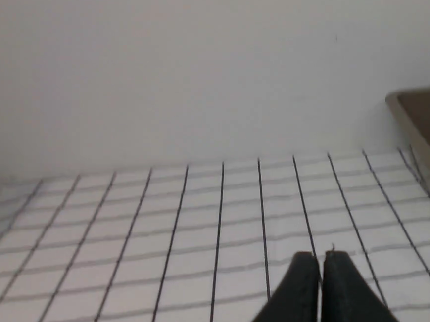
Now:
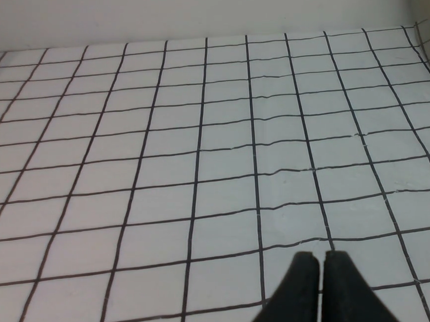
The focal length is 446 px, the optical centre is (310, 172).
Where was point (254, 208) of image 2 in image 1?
out of view
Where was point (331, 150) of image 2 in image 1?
hidden
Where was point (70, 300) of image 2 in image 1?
out of view
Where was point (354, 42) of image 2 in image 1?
[355, 162]
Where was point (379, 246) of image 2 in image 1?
out of view
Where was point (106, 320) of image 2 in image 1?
out of view
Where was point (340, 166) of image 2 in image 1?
hidden
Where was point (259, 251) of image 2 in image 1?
out of view
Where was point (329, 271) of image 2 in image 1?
on the gripper
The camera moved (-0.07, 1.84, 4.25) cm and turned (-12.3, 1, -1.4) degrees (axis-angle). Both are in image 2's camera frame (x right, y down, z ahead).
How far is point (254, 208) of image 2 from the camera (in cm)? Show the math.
Same point in image 1: out of view, so can't triangulate
Estimated depth ~ 33.6 cm
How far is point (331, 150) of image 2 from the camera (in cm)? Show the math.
Same point in image 1: hidden, so can't triangulate
Estimated depth ~ 38.9 cm
